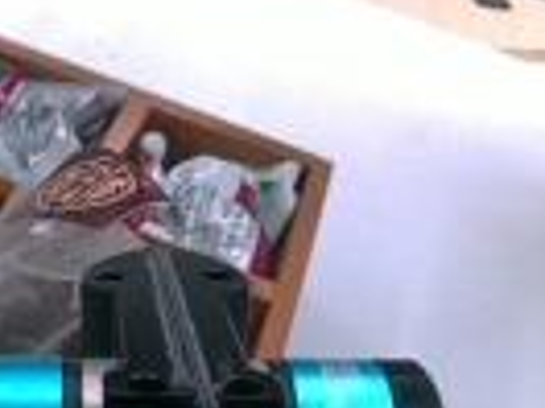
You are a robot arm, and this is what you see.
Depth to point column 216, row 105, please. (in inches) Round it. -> approximately 15 inches
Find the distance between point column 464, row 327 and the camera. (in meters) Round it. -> approximately 0.34 meters
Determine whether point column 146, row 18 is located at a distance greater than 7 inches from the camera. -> yes
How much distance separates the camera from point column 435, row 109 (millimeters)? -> approximately 440 millimeters
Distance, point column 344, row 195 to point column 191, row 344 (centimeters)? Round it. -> approximately 28 centimeters
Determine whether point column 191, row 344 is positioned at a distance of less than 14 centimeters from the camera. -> yes
